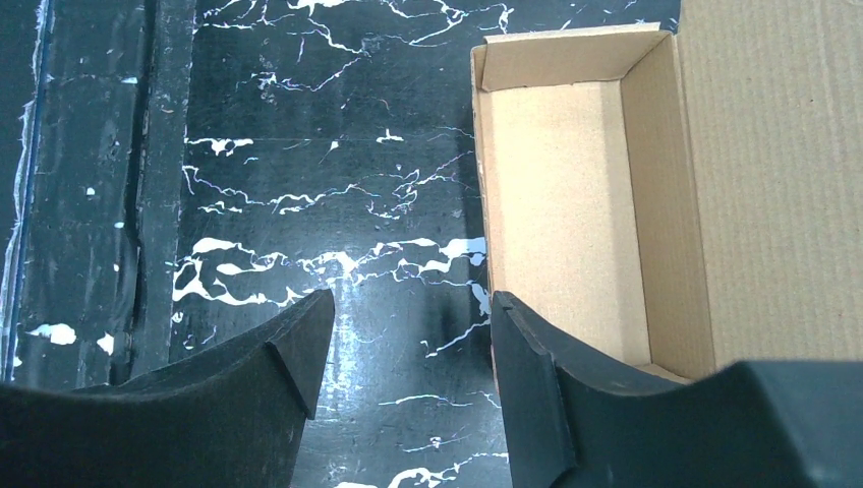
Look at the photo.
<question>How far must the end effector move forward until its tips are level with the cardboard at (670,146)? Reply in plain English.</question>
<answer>Close to 4.1 inches.</answer>
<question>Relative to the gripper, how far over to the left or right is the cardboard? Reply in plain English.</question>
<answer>About 5.3 inches to the right.</answer>
